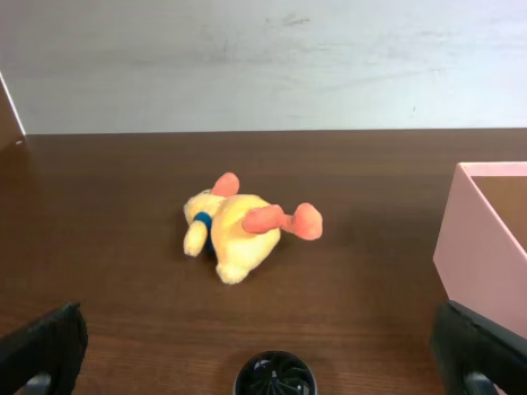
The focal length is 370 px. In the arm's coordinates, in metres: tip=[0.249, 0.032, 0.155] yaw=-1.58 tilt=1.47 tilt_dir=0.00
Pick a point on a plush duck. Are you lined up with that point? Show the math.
Plush duck: pixel (235, 221)
Where the gripper would land if lowered straight down: below the picture
Offset right in the picture ≈ -0.030 m
Offset up in the picture ≈ 0.195 m
Picture right, in the arm's axes = (cos(yaw), sin(yaw)) = (cos(-1.58), sin(-1.58)) = (-0.009, -1.000)
Picture up, in the arm's axes = (-sin(yaw), cos(yaw)) = (1.000, -0.009)
Move = offset right × picture right + offset up × picture up = -0.030 × (-0.009, -1.000) + 0.195 × (1.000, -0.009) = (0.195, 0.028) m
Goal = tip + move = (0.249, 0.032) + (0.195, 0.028) = (0.444, 0.060) m
Length of the move = √(0.195² + 0.028²) = 0.197 m
Lined up (within 0.02 m)? 0.197 ≥ 0.02, so no
